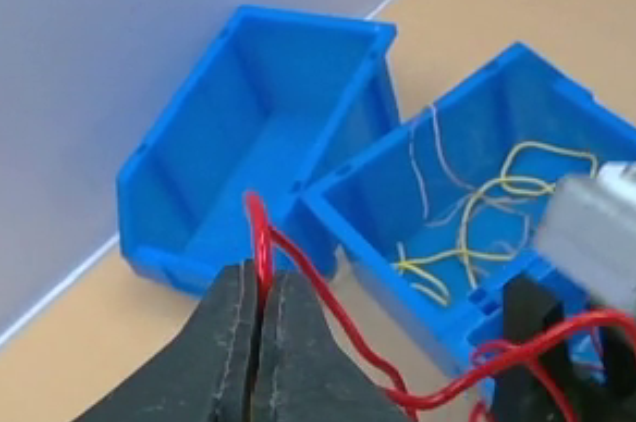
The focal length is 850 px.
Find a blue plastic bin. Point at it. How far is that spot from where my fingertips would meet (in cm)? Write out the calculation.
Where the fingertips would meet: pixel (267, 283), depth ~ 14.9 cm
Blue plastic bin: pixel (286, 92), depth ~ 78.0 cm
Ahead = object depth - fingertip depth = 78.0 - 14.9 = 63.1 cm
Right of the fingertips ~ -0.7 cm
Down from the fingertips ~ -10.6 cm
Distance = sqrt(ahead**2 + right**2 + down**2) = sqrt(63.1**2 + (-0.7)**2 + (-10.6)**2) = 64.0 cm
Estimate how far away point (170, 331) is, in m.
0.68
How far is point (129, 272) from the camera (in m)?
0.73
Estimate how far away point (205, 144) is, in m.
0.73
